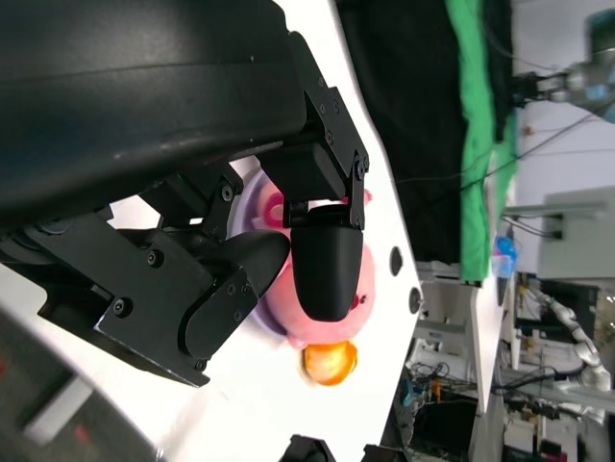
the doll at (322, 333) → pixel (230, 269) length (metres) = 0.3
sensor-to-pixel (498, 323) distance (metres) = 1.6
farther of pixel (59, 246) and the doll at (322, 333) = doll at (322, 333)
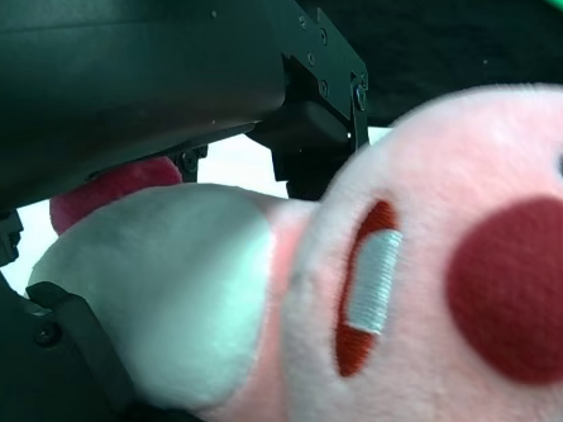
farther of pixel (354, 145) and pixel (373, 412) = pixel (354, 145)
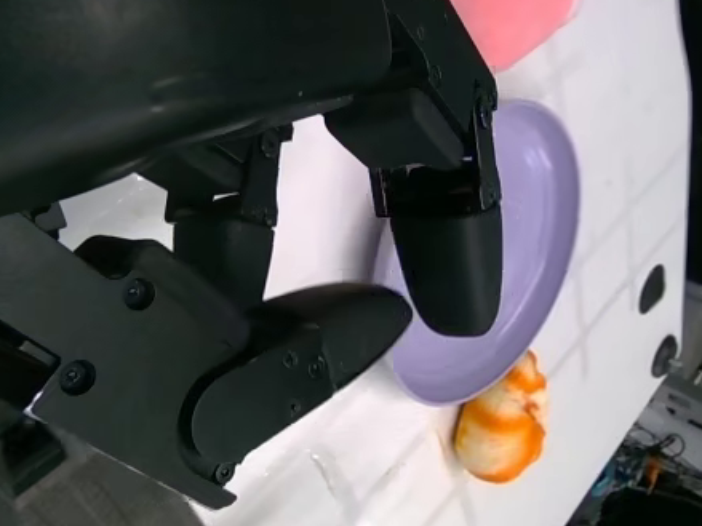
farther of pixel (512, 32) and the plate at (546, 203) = plate at (546, 203)
